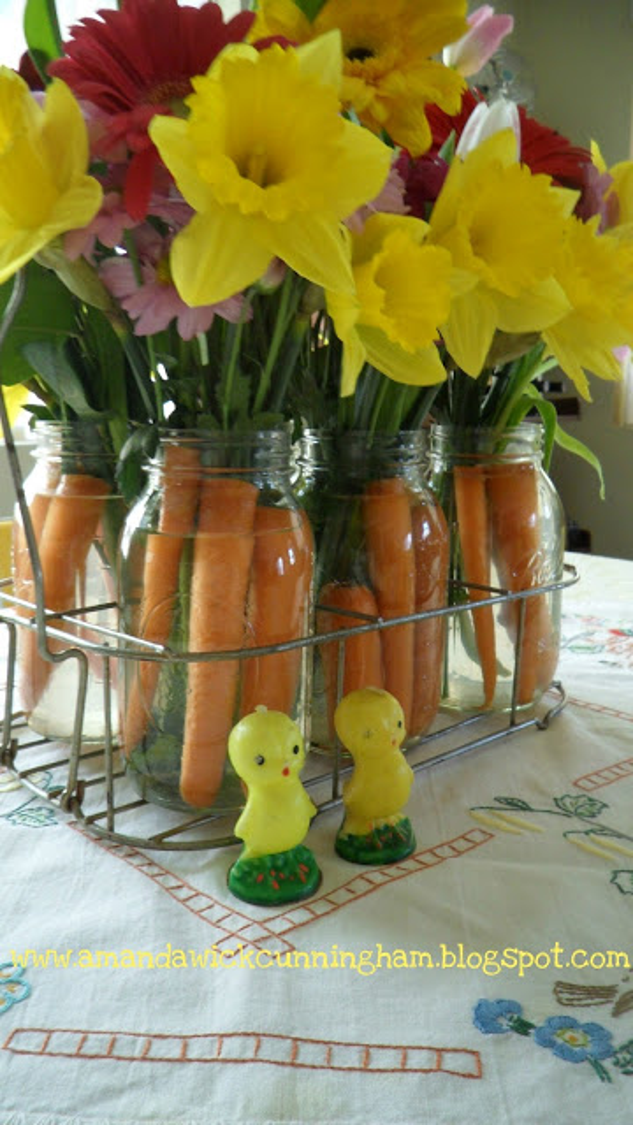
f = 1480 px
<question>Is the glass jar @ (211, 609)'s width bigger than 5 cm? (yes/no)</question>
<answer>Yes.</answer>
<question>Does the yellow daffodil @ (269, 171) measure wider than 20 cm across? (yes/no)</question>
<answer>No.</answer>
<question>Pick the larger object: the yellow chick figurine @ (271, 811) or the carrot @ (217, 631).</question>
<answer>The carrot.</answer>
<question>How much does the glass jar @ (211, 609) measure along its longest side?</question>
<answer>16.6 cm.</answer>
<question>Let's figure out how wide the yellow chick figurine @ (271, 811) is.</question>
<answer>3.0 cm.</answer>
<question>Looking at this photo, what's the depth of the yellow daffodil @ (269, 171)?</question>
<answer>58.4 cm.</answer>
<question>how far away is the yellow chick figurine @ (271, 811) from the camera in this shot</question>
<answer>59.8 cm.</answer>
